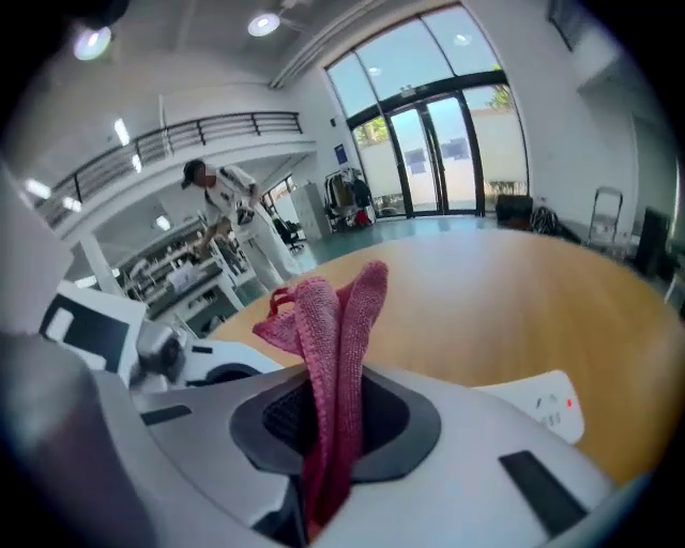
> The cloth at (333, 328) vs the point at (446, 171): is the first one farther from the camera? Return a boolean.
False
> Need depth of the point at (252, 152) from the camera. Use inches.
Around 102 in.
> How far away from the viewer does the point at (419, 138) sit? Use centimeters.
Around 241 cm.
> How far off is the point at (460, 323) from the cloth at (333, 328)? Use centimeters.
Around 16 cm.
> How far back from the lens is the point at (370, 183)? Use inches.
Around 139 in.
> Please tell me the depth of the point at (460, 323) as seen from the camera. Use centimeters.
Around 16 cm.
